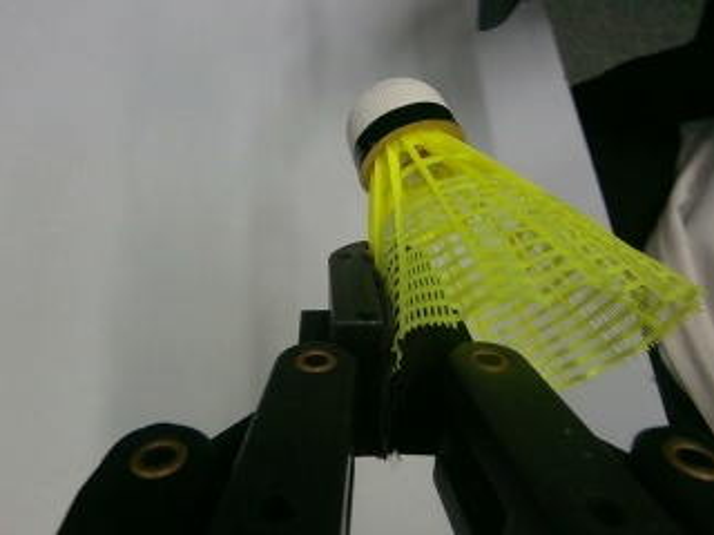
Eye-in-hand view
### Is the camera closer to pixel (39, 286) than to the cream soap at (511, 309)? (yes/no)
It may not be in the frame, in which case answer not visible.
not visible

### Point to a yellow shuttlecock. It may not be in the frame, in which case answer not visible.
(500, 268)

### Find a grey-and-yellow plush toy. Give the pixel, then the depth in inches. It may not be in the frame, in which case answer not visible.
not visible

